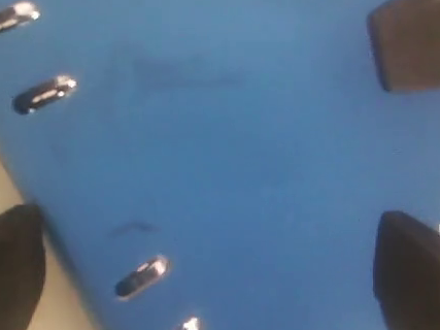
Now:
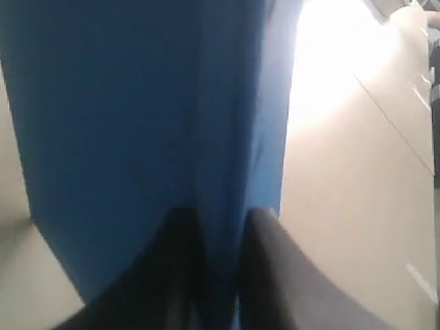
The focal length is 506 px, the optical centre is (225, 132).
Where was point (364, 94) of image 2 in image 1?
out of view
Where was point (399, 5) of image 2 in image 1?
out of view
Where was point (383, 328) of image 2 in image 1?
on the gripper
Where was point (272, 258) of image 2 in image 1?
on the gripper
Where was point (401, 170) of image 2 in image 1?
out of view
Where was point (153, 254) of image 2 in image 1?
on the gripper
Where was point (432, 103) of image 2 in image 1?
out of view
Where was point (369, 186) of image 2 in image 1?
out of view
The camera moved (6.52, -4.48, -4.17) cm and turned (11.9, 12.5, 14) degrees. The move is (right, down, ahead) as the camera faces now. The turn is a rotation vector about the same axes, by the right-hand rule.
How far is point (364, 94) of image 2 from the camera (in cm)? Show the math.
Match in image 1: out of view, so can't triangulate
Depth ≈ 82.2 cm
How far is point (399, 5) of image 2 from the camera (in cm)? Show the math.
Match in image 1: out of view, so can't triangulate
Depth ≈ 132.6 cm
